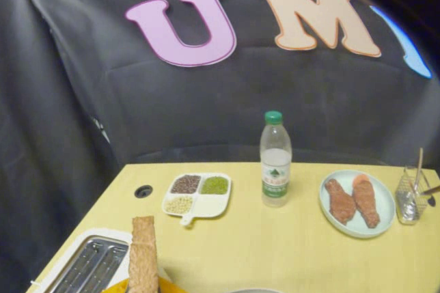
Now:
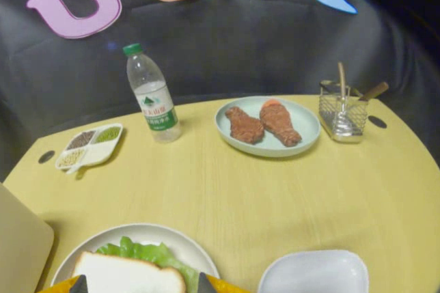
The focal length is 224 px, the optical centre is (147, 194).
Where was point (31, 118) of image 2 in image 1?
[122, 142]
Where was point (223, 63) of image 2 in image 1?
[322, 121]
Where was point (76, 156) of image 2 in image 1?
[184, 203]
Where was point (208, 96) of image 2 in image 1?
[304, 153]
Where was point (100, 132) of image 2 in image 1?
[205, 179]
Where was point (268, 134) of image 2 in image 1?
[357, 213]
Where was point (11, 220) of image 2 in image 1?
hidden
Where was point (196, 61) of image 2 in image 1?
[299, 115]
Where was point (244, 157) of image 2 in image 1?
[336, 233]
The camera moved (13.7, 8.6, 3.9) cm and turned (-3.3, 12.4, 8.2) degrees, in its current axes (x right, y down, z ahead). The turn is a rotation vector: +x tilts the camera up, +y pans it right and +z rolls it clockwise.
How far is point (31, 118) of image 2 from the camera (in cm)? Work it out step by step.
Match in image 1: (122, 142)
Lens distortion: too large to triangulate
Depth by eye ≈ 70.4 cm
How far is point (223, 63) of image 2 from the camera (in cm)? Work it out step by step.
Match in image 1: (322, 121)
Lens distortion: too large to triangulate
Depth by eye ≈ 47.7 cm
